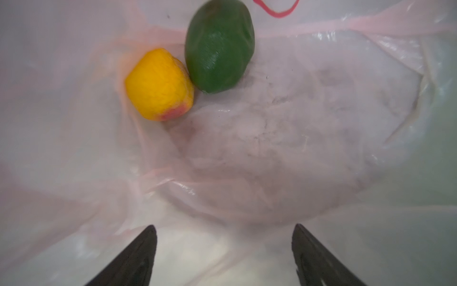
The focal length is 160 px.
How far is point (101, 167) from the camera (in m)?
0.183
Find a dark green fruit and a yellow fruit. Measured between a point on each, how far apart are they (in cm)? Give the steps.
Dark green fruit: at (219, 44), depth ≈ 13.9 cm
Yellow fruit: at (159, 84), depth ≈ 13.9 cm
Offset across the image ≈ 6.1 cm
Depth offset = 13.9 − 13.9 = 0.0 cm
Straight-line distance = √(offset across the image² + depth offset²) = √(6.1² + 0.0²) = 6.1 cm
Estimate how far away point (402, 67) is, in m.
0.174
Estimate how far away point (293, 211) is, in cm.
15.4
